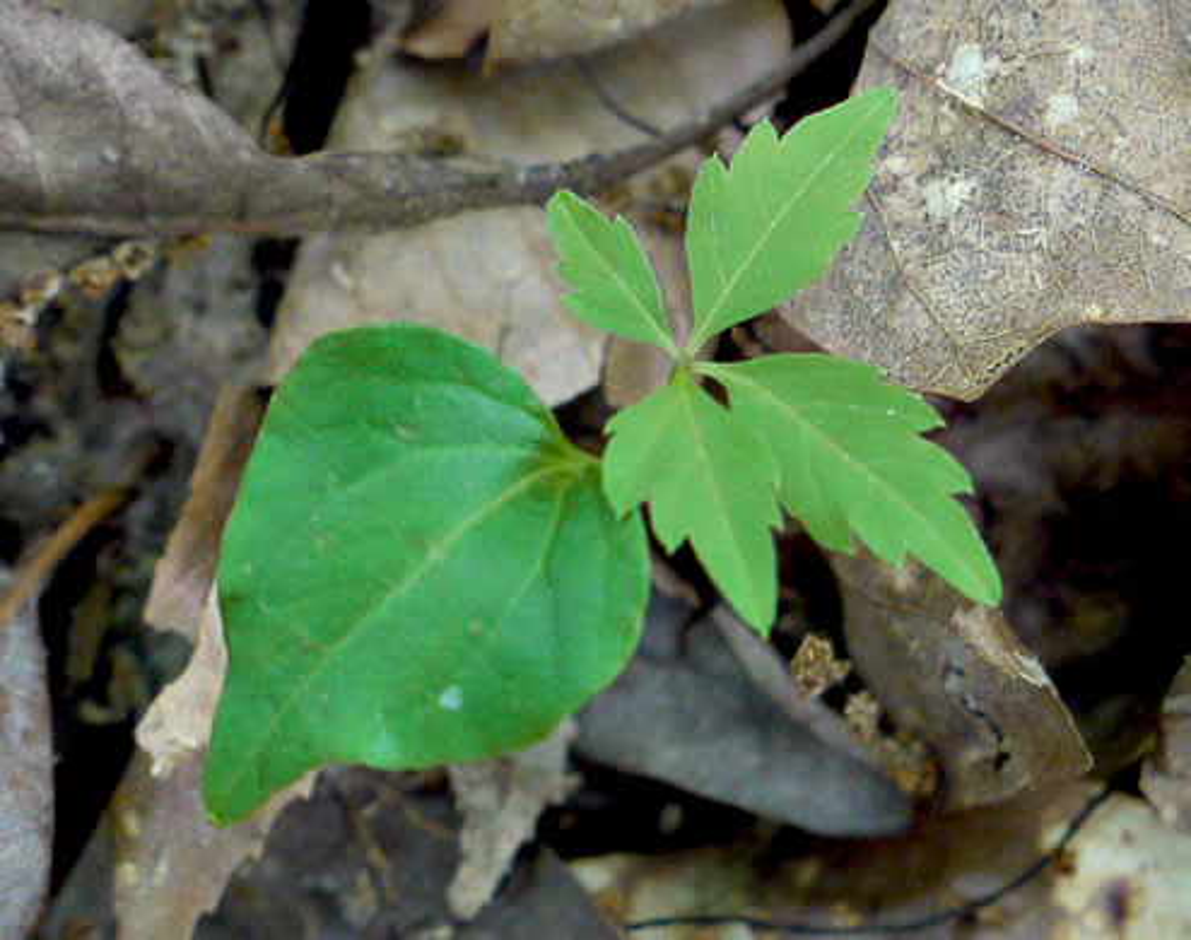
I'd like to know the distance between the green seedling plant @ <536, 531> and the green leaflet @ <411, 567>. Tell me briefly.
Close to 0.5 inches.
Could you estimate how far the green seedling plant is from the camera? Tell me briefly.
About 5.9 inches.
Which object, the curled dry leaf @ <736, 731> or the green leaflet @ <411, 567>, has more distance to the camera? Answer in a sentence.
It would be the curled dry leaf.
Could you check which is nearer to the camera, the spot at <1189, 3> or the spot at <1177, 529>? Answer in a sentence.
The spot at <1189, 3> is nearer the lens.
